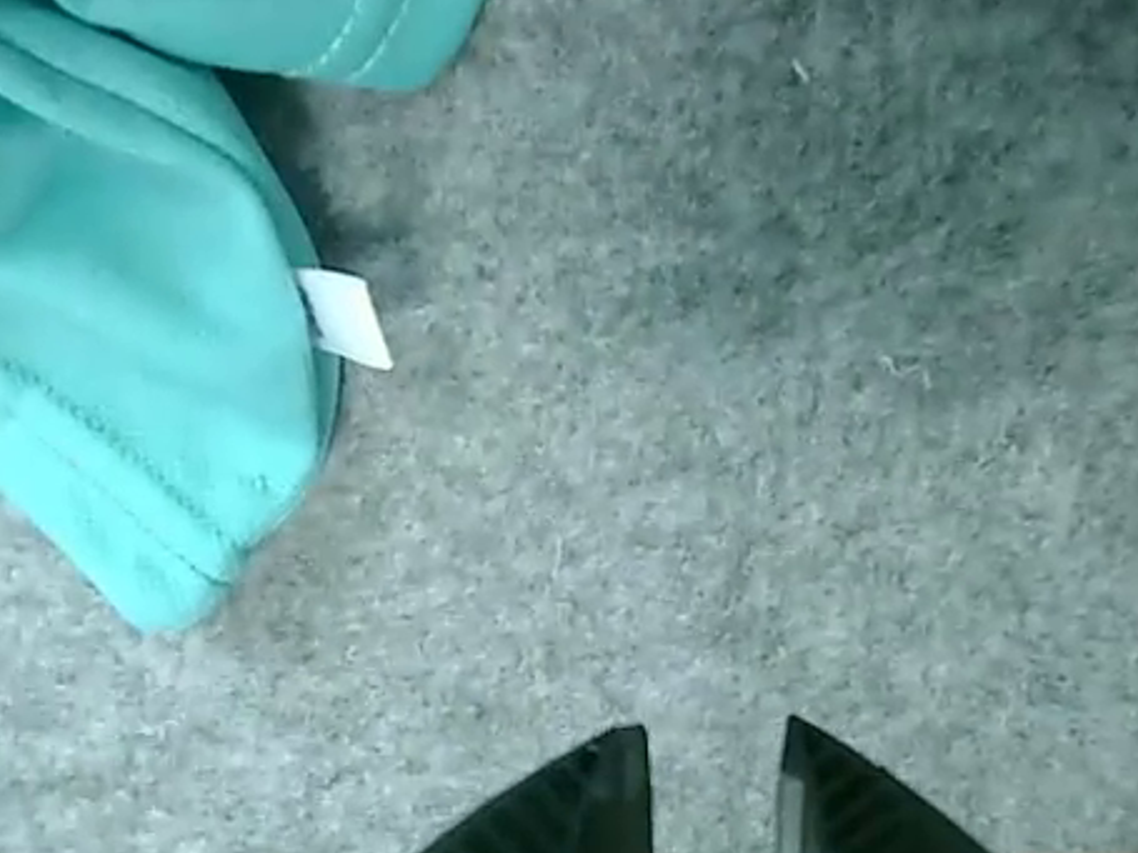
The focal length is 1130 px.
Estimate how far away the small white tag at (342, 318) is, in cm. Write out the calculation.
Physical size ≈ 1.4 cm
Edge pixels: (327, 271), (358, 364)
Size in pixels = √((358 - 327)² + (364 - 271)²) = 98 px
Distance from the camera = focal length · physical size / size in pixels = 1130 · 1.4 / 98 = 16.1 cm
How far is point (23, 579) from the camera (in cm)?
18.8
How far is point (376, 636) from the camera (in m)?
0.20
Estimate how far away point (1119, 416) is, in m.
0.18
